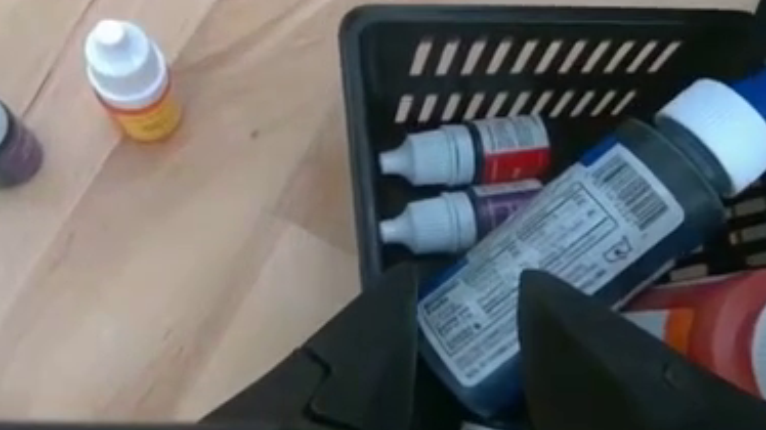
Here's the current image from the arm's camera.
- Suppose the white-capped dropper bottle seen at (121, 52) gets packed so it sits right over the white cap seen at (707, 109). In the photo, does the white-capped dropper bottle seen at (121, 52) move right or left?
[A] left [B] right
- [B] right
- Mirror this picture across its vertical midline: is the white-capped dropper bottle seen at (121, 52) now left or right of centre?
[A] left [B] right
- [B] right
